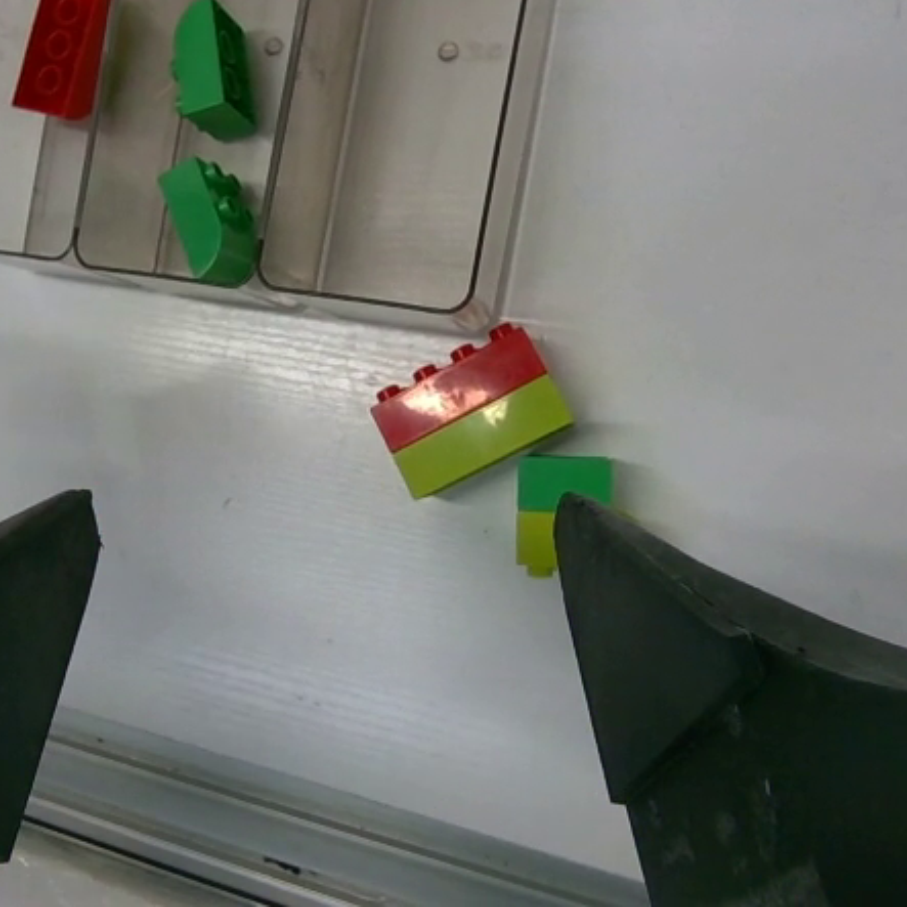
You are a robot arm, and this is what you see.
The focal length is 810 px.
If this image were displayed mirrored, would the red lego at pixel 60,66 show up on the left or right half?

Right

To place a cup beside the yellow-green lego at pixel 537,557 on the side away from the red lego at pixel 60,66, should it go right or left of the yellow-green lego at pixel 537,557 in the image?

Right

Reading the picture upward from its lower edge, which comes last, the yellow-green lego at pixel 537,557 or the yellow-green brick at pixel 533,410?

The yellow-green brick

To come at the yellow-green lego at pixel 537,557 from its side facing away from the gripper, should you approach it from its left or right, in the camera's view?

Right

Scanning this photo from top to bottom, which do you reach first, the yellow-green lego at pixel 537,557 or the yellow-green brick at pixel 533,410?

The yellow-green brick

